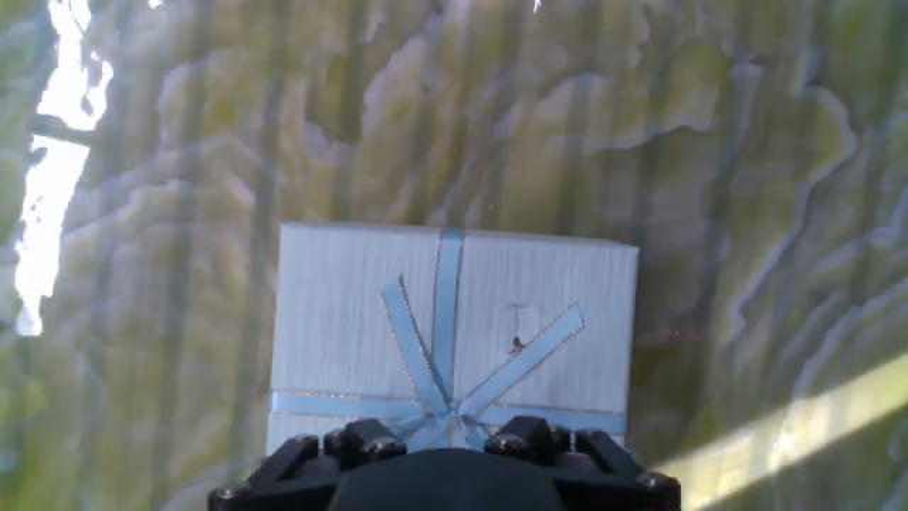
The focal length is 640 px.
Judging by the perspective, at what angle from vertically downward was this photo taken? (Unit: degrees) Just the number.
4
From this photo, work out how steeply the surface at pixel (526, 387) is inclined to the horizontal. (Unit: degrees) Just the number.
2
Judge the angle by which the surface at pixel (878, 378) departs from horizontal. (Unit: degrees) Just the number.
0
